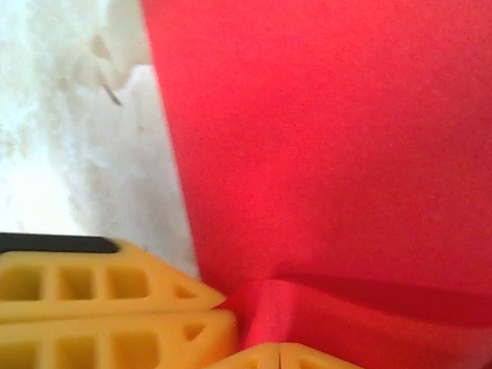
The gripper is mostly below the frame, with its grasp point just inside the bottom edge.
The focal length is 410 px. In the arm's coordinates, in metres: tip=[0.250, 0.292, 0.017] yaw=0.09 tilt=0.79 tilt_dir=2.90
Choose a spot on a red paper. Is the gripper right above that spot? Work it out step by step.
Red paper: at (389, 119)
Going straight down, the gripper lands at: (299, 351)
Offset right in the picture ≈ 0.021 m
Offset up in the picture ≈ 0.054 m
Picture right, in the arm's axes = (cos(yaw), sin(yaw)) = (cos(0.09), sin(0.09)) = (0.996, 0.090)
Picture up, in the arm's axes = (-sin(yaw), cos(yaw)) = (-0.090, 0.996)
Move = offset right * picture right + offset up * picture up = 0.021 * (0.996, 0.090) + 0.054 * (-0.090, 0.996) = (0.016, 0.056) m
Target = tip + move = (0.250, 0.292) + (0.016, 0.056) = (0.266, 0.348) m
Distance to move = sqrt(0.016^2 + 0.056^2) = 0.058 m
Lined up (within 0.02 m)? 0.058 >= 0.02, so no
